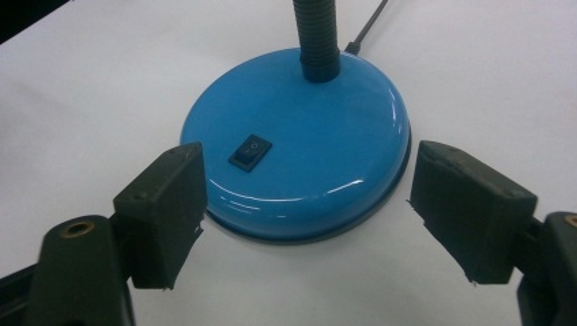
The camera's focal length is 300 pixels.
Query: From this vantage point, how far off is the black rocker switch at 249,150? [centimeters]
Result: 16.1 cm, roughly.
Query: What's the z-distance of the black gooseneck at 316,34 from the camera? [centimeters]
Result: Approximately 16.1 cm.
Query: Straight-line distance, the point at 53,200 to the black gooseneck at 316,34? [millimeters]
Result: My estimate is 201 mm.
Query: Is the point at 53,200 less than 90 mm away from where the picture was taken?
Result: No
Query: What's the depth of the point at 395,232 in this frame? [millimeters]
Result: Somewhere near 148 mm.
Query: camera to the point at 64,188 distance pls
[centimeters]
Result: Looks like 20.2 cm.
